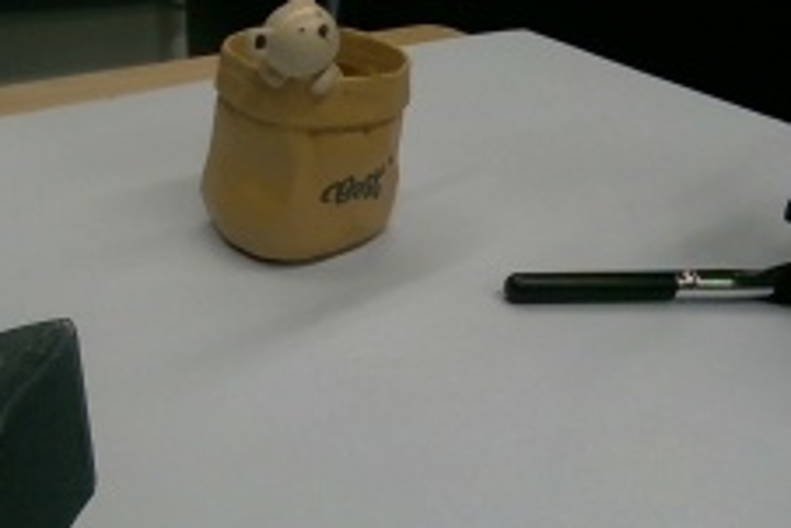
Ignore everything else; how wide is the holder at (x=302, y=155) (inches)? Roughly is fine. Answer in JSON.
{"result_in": 3}
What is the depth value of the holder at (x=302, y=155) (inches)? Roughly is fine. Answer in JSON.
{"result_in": 11}
